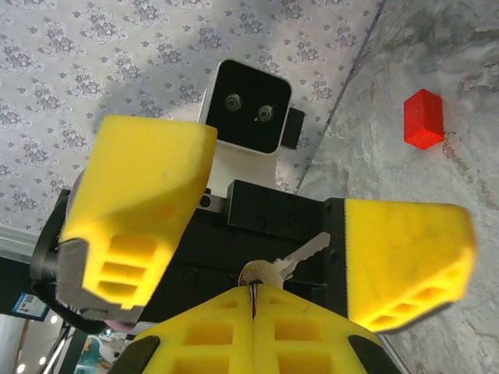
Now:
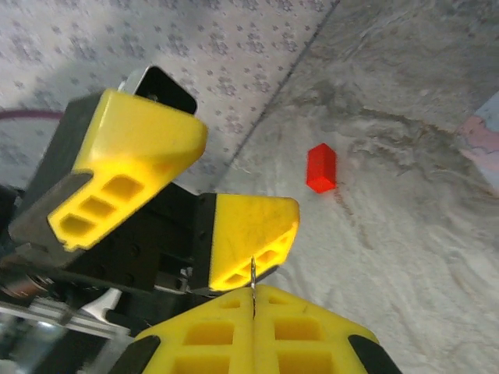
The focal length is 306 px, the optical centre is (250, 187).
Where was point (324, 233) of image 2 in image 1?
[434, 195]
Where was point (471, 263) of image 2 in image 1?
out of view
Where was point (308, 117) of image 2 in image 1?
[403, 61]
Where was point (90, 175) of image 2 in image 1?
moved
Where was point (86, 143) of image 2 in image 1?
moved
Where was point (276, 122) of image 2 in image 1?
[367, 77]
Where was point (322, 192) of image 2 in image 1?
[427, 148]
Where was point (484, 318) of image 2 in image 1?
out of view
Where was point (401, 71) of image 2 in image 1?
out of view
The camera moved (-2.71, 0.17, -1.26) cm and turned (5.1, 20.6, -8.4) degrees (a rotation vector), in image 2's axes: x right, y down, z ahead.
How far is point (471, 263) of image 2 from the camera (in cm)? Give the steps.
In image 1: out of view, so can't triangulate
Depth ≈ 24.4 cm
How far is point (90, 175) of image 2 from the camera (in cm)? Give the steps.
In image 1: it moved, so can't triangulate
Depth ≈ 9.1 cm
